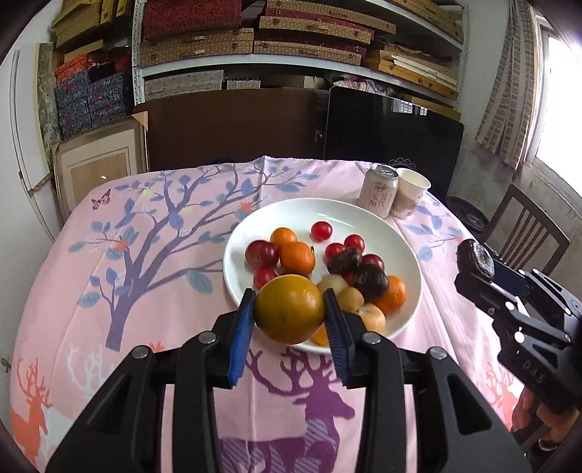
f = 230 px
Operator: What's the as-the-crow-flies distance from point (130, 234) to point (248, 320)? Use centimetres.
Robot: About 33.3 centimetres, straight-line.
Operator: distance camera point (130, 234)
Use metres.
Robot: 0.312 metres or so.
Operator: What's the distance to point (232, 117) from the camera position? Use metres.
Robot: About 0.914 metres.
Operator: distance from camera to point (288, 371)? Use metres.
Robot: Maybe 0.195 metres.
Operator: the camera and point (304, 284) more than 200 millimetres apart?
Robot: No
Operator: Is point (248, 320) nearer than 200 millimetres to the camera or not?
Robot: Yes
